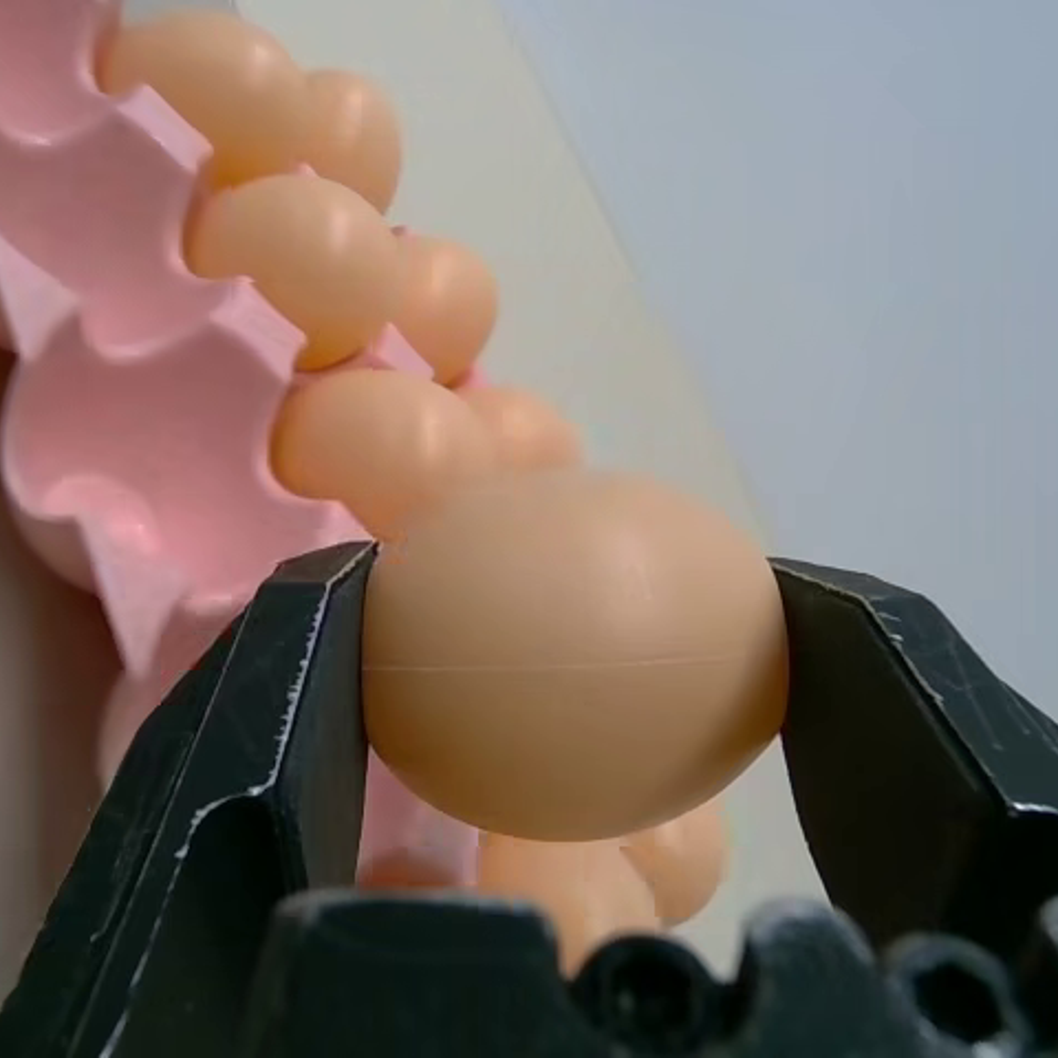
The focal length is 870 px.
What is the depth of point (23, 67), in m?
0.163
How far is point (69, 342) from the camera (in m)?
0.125
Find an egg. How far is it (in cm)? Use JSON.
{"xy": [574, 640], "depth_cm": 8.3}
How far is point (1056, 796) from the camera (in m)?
0.061
